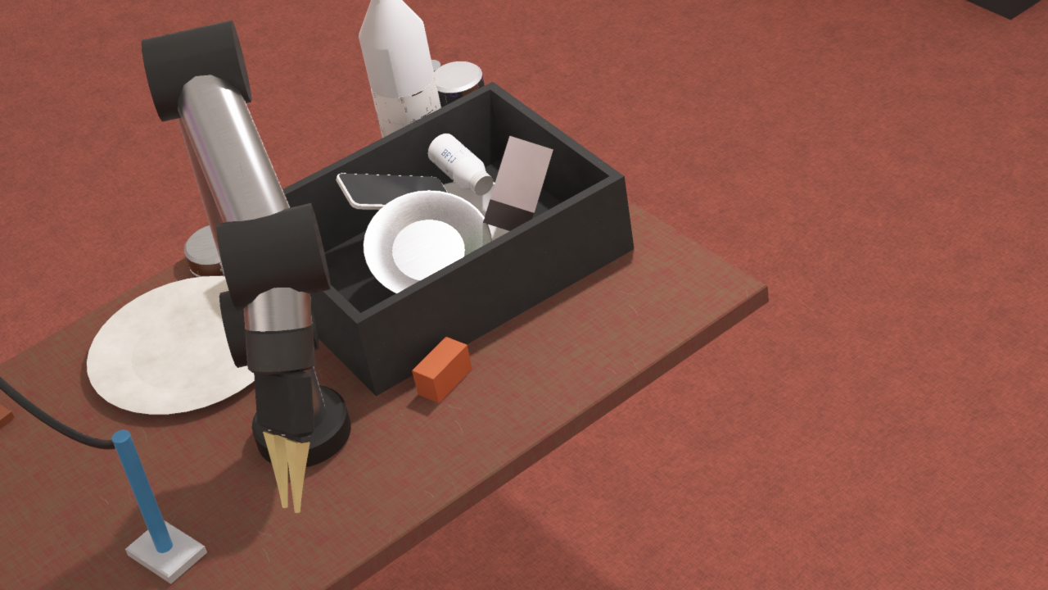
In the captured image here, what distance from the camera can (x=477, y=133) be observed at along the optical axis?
2.598 m

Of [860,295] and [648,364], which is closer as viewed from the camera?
[648,364]

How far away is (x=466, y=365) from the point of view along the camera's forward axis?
2315 millimetres

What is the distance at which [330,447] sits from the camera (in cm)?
223.3

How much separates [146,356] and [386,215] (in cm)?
35.8

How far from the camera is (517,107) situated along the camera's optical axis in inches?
99.58

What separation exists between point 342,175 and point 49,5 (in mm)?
2606

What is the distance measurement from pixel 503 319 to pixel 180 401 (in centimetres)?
41.4

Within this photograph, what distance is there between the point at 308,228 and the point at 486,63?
8.266ft

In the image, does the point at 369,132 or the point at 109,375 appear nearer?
the point at 109,375

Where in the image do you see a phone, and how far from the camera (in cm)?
(382, 188), 246.5 cm

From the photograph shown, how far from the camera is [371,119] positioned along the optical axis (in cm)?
421.8

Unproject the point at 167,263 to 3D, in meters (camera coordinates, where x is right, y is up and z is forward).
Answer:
(-0.741, 0.066, 3.925)

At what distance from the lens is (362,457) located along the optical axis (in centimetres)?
223.9

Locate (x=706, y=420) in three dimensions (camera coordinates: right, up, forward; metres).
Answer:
(0.325, -0.223, 3.356)

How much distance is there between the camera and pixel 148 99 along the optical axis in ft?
14.463

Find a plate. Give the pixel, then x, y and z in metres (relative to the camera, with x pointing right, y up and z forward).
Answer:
(422, 237), at (-0.131, 0.074, 2.418)

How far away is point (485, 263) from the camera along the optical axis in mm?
2315

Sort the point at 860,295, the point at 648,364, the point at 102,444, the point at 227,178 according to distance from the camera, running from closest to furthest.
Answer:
the point at 227,178
the point at 102,444
the point at 648,364
the point at 860,295
